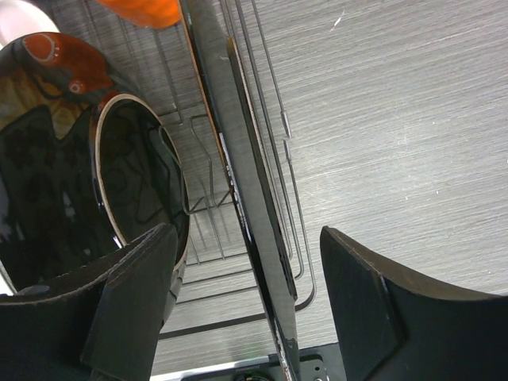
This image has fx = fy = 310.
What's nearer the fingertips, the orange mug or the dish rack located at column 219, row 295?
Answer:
The orange mug.
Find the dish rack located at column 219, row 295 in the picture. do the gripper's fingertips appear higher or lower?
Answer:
Higher.
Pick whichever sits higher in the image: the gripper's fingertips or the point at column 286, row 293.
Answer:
The gripper's fingertips.
